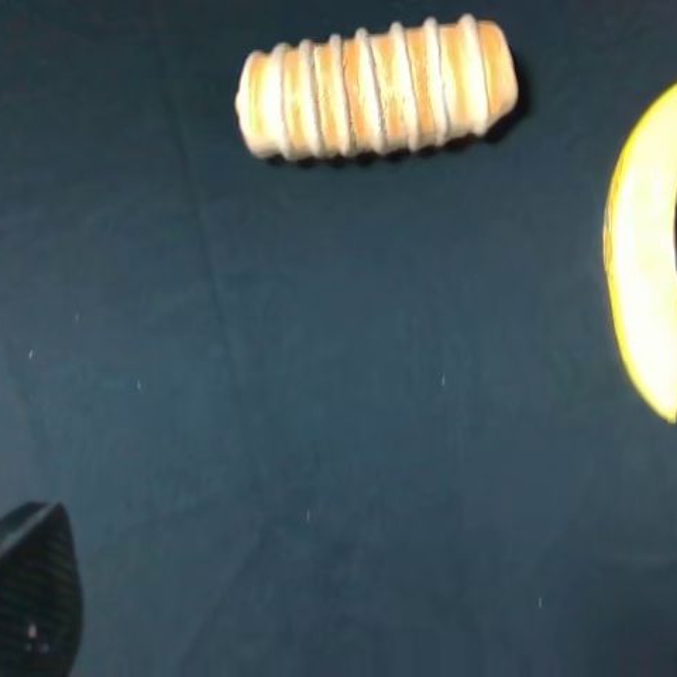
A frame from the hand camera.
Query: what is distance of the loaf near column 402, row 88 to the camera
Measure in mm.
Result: 426mm.
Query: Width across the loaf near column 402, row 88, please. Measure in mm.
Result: 61mm.
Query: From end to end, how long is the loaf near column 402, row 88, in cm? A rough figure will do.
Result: 14cm.
